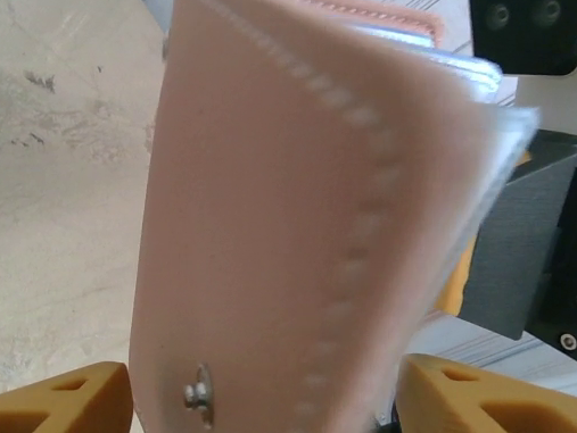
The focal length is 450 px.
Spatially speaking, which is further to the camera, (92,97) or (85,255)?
(92,97)

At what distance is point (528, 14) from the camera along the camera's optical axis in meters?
0.154

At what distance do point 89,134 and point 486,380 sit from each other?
420mm

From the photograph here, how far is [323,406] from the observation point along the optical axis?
0.063 metres

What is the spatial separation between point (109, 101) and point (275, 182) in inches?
18.26

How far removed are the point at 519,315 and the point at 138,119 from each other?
17.89 inches

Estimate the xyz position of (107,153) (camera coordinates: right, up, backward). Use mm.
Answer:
(-178, 62, -424)

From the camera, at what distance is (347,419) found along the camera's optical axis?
6.4 cm

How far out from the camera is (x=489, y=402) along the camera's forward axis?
73mm

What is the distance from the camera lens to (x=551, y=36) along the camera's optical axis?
15.1 cm

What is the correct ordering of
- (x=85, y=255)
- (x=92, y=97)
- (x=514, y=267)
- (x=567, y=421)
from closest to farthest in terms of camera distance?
(x=567, y=421) → (x=514, y=267) → (x=85, y=255) → (x=92, y=97)

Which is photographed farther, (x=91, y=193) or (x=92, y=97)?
(x=92, y=97)

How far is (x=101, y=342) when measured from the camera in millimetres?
310

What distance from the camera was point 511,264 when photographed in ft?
0.443

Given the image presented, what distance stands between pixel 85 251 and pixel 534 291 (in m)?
0.307

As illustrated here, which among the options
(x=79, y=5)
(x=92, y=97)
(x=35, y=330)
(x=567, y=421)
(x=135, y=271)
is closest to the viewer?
(x=567, y=421)

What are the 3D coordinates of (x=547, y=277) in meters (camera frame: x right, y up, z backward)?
(0.084, -0.020, -0.150)

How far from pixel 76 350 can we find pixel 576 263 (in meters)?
0.286

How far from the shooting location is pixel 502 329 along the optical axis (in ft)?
0.474

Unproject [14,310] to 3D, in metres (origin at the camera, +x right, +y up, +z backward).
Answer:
(-0.174, -0.060, -0.268)

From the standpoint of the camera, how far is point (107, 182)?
15.85 inches

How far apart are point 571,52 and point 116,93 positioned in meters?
0.453
